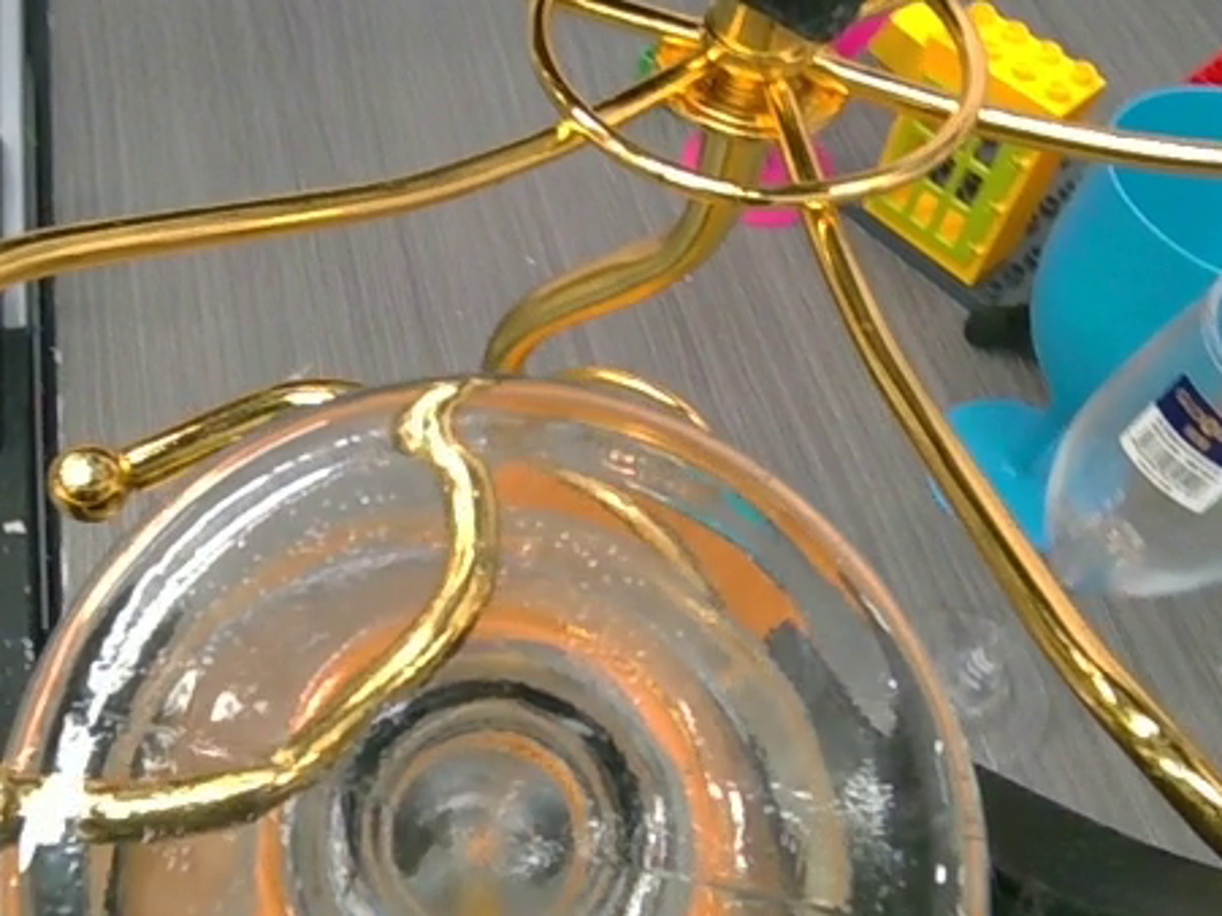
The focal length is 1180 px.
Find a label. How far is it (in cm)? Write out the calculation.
Position in the image: (1190, 451)
Edge pixels: (1153, 484), (1220, 417)
Span in pixels = sqrt((1220 - 1153)**2 + (484 - 417)**2) = 95 px
Real span ~ 2.2 cm
Distance = focal length * real span / span in pixels = 1180 * 2.2 / 95 = 27.3 cm
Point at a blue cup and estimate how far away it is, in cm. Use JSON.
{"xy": [1125, 220], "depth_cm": 34.8}
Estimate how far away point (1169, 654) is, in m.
0.453
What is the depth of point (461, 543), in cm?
8.3
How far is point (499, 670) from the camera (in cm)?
8.0
